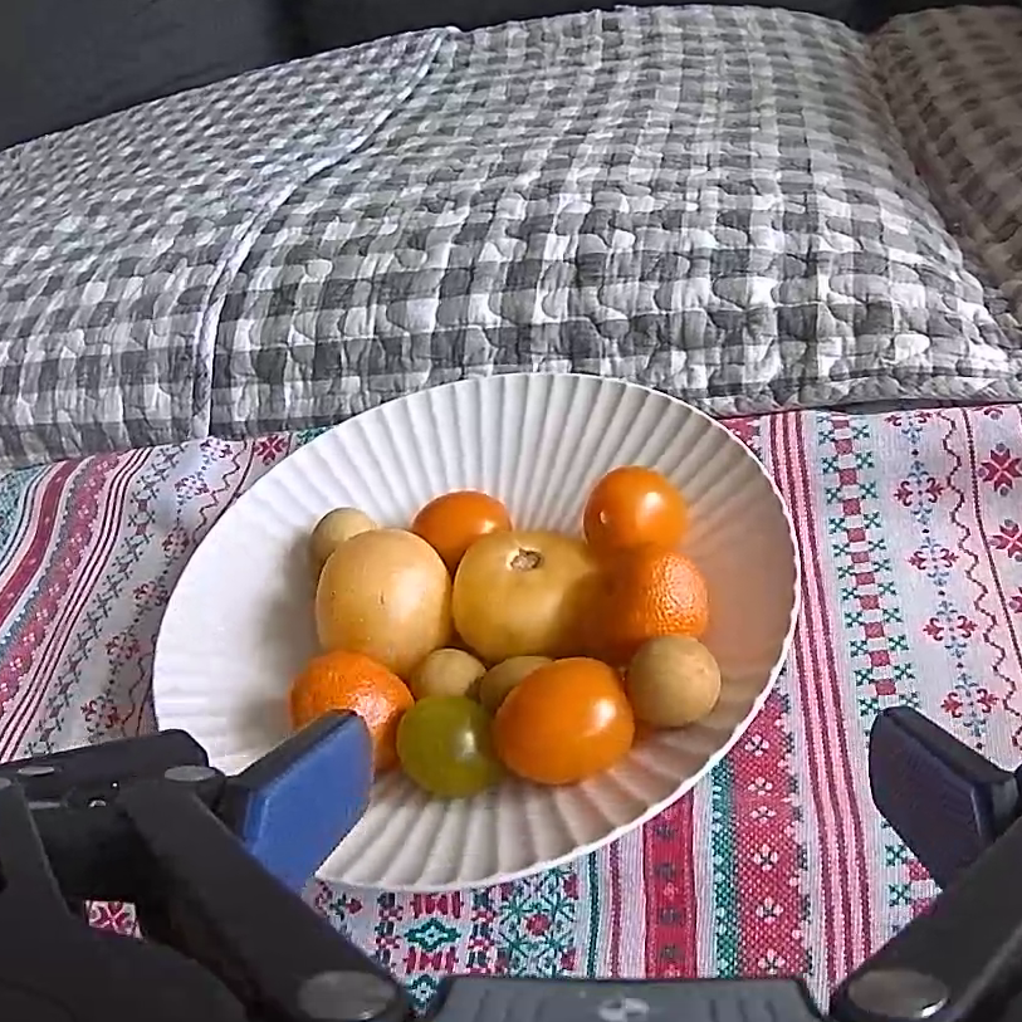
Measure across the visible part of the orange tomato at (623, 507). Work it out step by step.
Physical span: about 3.1 cm
Edges: (585, 511), (684, 503)
Span in the image = sqrt((684 - 585)^2 + (511 - 503)^2) = 99 px
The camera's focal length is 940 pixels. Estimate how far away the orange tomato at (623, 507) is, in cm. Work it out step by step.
Depth = focal length * physical span / span in the image = 940 * 3.1 / 99 = 29.4 cm
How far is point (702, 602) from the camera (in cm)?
26.4
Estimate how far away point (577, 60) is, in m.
0.65
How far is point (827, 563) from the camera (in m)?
0.32
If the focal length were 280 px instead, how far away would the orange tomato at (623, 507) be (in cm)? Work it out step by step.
Depth = focal length * physical span / span in the image = 280 * 3.1 / 99 = 8.8 cm
